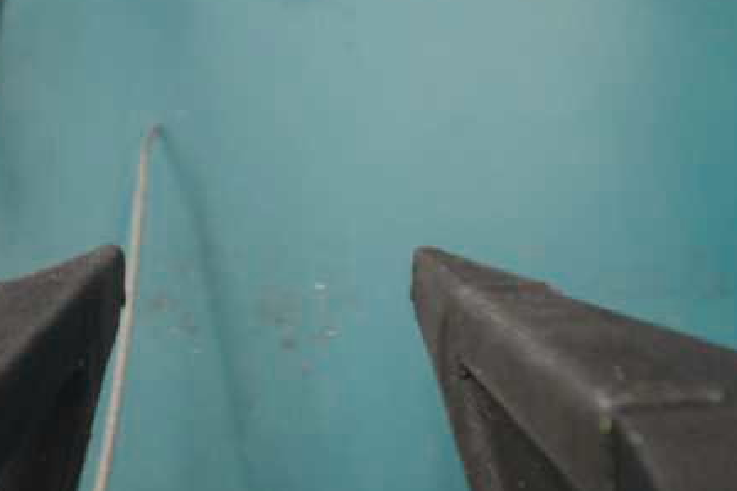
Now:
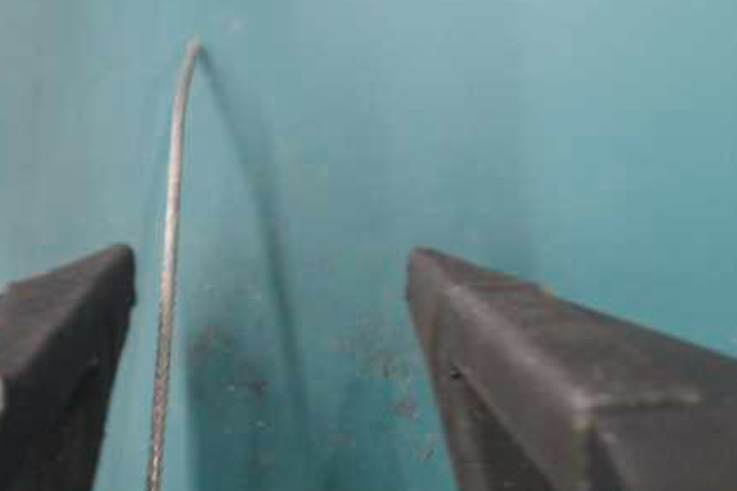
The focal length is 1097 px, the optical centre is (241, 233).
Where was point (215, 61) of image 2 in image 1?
[169, 135]
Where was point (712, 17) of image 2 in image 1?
[499, 119]
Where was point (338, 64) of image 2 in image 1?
[252, 141]
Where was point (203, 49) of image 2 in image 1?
[160, 127]
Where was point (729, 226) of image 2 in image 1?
[510, 245]
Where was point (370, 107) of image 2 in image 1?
[273, 167]
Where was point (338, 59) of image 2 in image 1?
[252, 138]
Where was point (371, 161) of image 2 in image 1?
[274, 200]
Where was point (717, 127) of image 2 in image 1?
[502, 185]
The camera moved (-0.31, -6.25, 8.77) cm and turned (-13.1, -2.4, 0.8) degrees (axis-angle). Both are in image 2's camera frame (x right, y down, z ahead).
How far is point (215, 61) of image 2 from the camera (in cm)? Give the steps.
Match in image 1: (169, 135)
Lens distortion: small
With the camera's turn undone = (169, 135) rotated by (13.1, 2.4, -0.8) degrees = (210, -127)
Parallax in y = -127 − 61 = -188 px
Pixels from centre = -127 − 233 = -360 px
Depth = (focal length × move down − pixels from centre × move ahead) ÷ parallax = (1097 × (-6.25) − (-360) × 8.77) ÷ (-188) = (-6856.25 − (-3157.2)) ÷ (-188) = -3699.05 ÷ (-188) = 19.7 cm
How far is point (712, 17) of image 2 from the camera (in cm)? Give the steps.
Match in image 1: (499, 119)
Lens distortion: small
With the camera's turn undone = (499, 119) rotated by (13.1, 2.4, -0.8) degrees = (560, -153)
Parallax in y = -153 − 17 = -170 px
Pixels from centre = -153 − 233 = -386 px
Depth = (focal length × move down − pixels from centre × move ahead) ÷ parallax = (1097 × (-6.25) − (-386) × 8.77) ÷ (-170) = (-6856.25 − (-3385.22)) ÷ (-170) = -3471.03 ÷ (-170) = 20.4 cm
